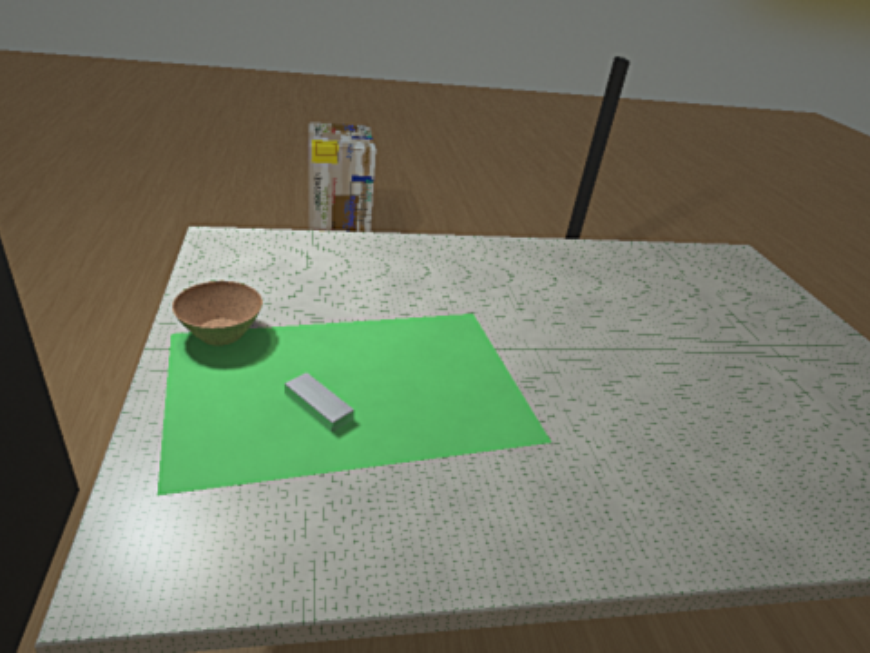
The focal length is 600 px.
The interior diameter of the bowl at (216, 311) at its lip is 105 mm.
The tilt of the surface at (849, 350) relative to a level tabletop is 0°.
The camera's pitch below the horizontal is 34°.
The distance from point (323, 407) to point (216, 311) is 236 mm.
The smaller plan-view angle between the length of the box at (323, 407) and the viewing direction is 53°.
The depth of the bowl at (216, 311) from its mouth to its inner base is 43 mm.
